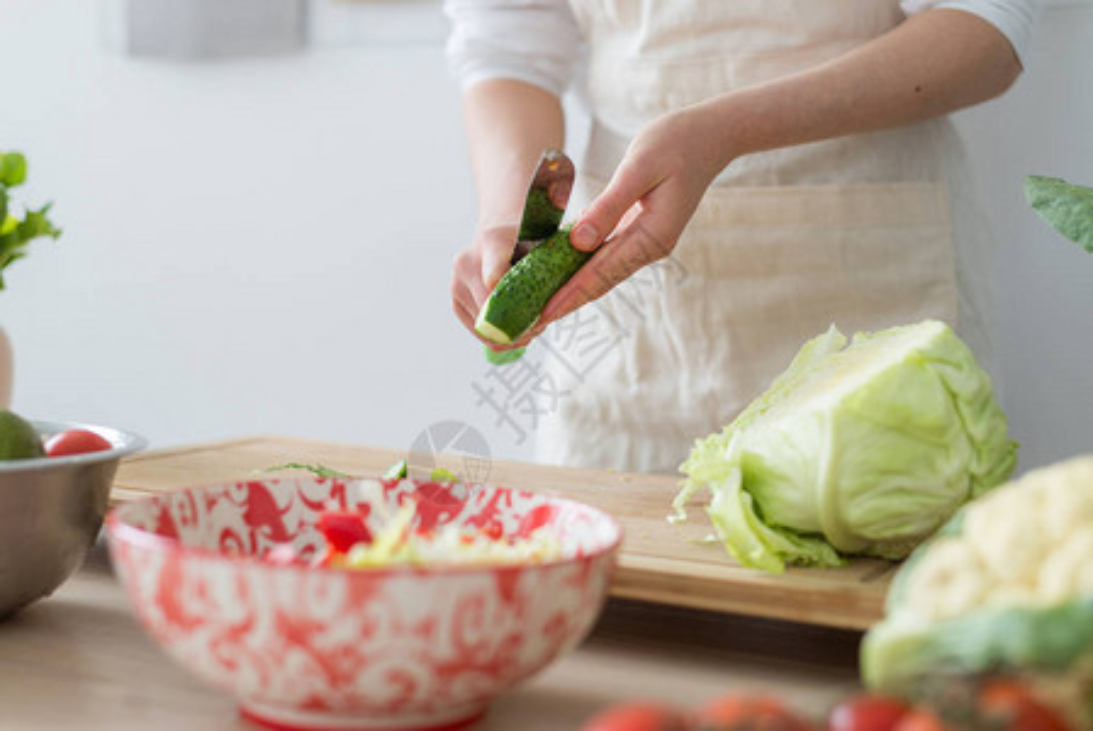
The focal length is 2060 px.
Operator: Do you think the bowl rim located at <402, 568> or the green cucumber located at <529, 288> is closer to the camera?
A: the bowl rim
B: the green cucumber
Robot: A
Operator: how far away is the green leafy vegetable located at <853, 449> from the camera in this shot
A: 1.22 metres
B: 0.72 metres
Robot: A
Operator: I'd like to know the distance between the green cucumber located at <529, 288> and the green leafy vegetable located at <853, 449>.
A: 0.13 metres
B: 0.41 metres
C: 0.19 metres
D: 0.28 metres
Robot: D
